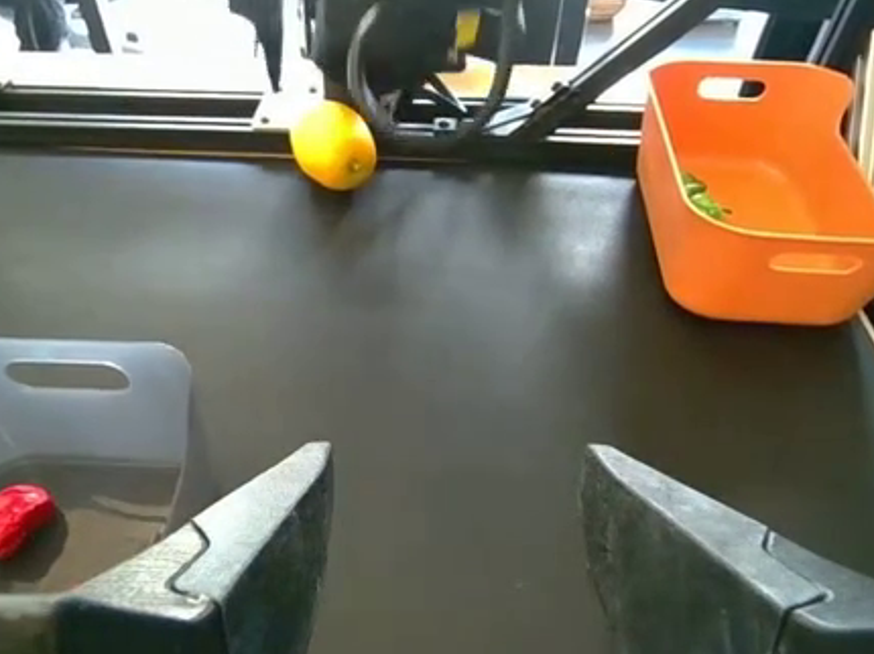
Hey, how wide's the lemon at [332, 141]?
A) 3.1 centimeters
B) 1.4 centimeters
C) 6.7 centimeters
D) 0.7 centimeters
C) 6.7 centimeters
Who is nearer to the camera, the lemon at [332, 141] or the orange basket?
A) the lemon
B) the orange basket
B) the orange basket
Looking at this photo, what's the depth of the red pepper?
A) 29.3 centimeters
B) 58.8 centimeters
A) 29.3 centimeters
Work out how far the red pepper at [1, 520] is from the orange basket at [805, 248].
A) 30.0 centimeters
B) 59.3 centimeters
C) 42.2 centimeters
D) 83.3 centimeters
C) 42.2 centimeters
